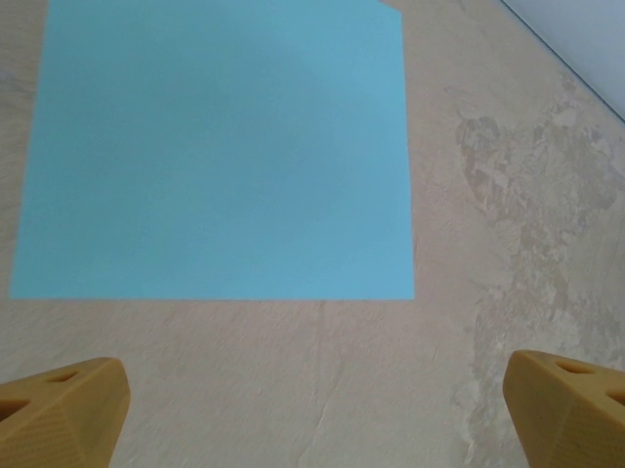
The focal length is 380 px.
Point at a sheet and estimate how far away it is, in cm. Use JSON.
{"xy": [215, 146], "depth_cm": 17.8}
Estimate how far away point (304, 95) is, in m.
0.21
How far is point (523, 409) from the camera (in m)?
0.09
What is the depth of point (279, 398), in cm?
17.7
